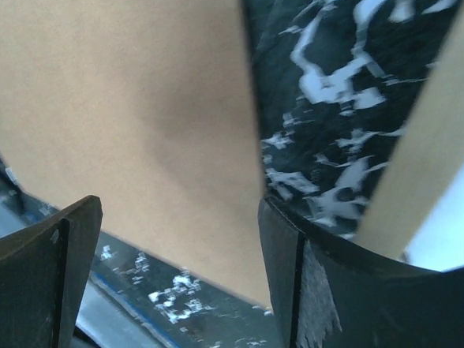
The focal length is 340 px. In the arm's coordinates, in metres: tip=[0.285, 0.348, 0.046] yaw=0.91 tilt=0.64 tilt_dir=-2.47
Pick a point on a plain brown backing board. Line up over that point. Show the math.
Plain brown backing board: at (91, 56)
Going straight down, the gripper lands at: (210, 169)
Offset right in the image ≈ -0.069 m
Offset up in the image ≈ 0.040 m
Image right, in the arm's axes = (cos(yaw), sin(yaw)) = (cos(0.91), sin(0.91)) = (0.614, 0.790)
Image up, in the arm's axes = (-sin(yaw), cos(yaw)) = (-0.790, 0.614)
Move = offset right × image right + offset up × image up = -0.069 × (0.614, 0.790) + 0.040 × (-0.790, 0.614) = (-0.074, -0.030) m
New position = tip + move = (0.285, 0.348) + (-0.074, -0.030) = (0.211, 0.318) m
Distance to move = √((-0.074)² + (-0.030)²) = 0.080 m
Lined up to begin with (within 0.02 m)? 0.080 ≥ 0.02, so no
